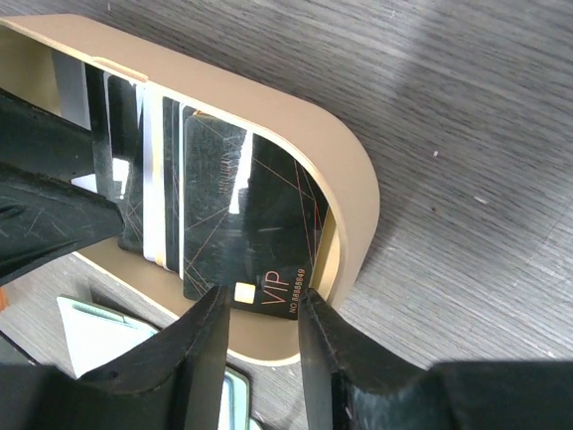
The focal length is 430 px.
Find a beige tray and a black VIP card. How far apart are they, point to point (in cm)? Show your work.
Beige tray: pixel (200, 91), depth: about 13.6 cm
Black VIP card: pixel (255, 204), depth: about 16.0 cm
Offset in the image plane: about 3.8 cm
Depth offset = 16.0 - 13.6 = 2.4 cm
Straight-line distance = sqrt(offset in the image plane^2 + depth offset^2) = sqrt(3.8^2 + 2.4^2) = 4.5 cm
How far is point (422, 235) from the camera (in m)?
0.160
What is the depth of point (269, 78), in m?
0.163
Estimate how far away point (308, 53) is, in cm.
15.0
